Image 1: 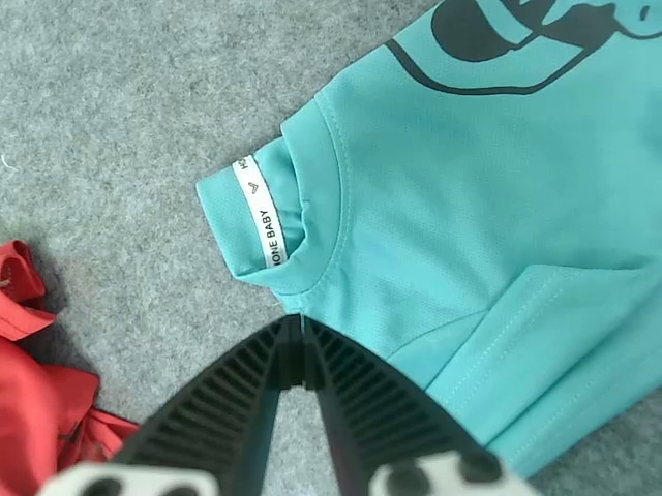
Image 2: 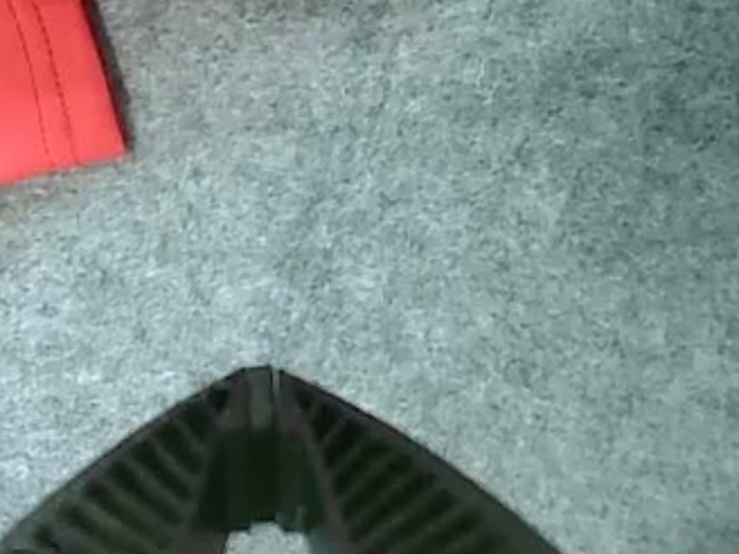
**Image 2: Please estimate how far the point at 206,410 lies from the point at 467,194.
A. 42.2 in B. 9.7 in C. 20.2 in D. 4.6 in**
D

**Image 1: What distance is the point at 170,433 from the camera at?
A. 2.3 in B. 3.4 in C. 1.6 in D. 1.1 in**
B

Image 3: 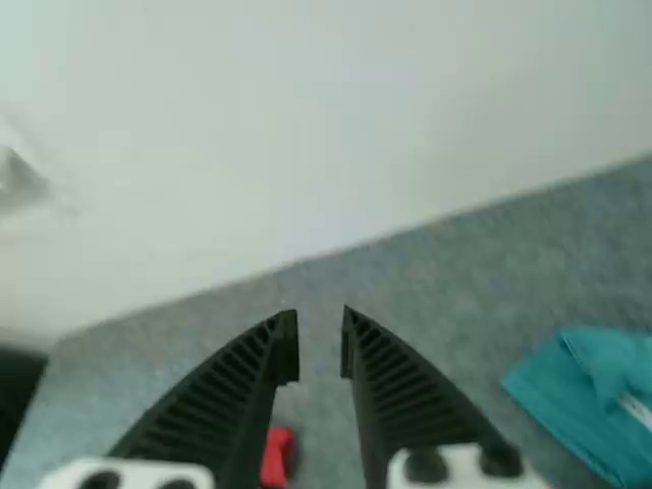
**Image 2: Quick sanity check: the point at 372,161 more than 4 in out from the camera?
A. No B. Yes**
B

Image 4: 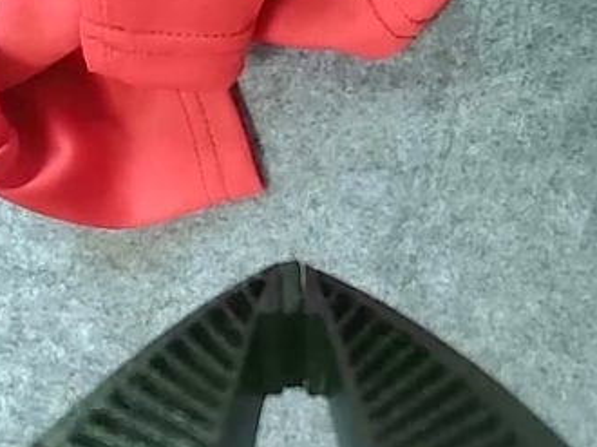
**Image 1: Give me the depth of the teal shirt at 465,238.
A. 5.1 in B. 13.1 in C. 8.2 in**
C

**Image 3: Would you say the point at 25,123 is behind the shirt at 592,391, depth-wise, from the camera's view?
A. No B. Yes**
B

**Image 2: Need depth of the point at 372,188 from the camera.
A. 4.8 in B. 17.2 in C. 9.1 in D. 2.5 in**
C

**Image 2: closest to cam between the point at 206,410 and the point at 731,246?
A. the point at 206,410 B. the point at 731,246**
A

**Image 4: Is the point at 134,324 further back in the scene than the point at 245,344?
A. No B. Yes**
B

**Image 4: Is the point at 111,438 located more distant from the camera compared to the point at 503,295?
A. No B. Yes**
A

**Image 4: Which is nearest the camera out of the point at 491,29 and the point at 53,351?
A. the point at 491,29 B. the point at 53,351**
A

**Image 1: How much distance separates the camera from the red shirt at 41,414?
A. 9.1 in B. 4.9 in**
A

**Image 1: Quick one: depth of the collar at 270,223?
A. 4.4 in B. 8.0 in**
B

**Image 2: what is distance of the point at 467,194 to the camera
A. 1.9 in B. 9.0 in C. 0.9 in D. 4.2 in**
B

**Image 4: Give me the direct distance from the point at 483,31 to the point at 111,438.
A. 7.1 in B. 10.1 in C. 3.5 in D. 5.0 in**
A

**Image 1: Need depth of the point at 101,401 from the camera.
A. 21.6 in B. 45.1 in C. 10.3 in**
C

